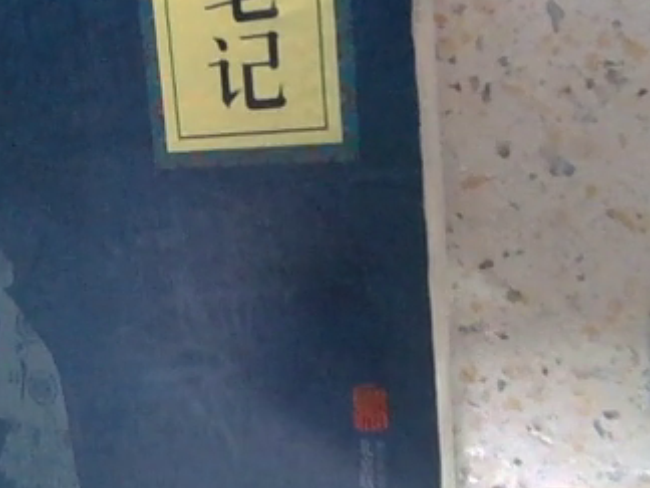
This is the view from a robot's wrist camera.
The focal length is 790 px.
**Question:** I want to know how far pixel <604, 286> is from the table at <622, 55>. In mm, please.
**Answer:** 35 millimeters

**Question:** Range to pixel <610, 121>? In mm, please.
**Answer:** 122 millimeters

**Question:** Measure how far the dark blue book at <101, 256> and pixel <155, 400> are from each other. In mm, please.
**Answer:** 27 millimeters

